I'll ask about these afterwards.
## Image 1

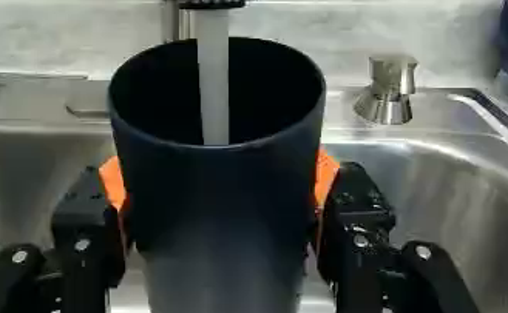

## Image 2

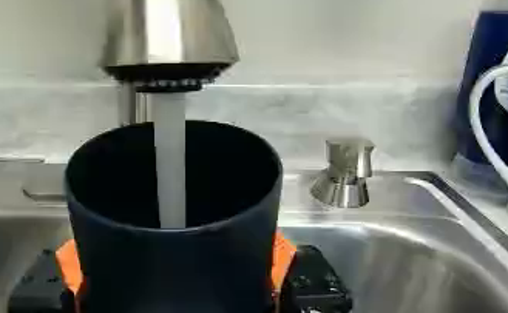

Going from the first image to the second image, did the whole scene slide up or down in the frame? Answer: down
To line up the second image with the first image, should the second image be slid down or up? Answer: up
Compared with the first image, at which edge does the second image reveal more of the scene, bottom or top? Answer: top
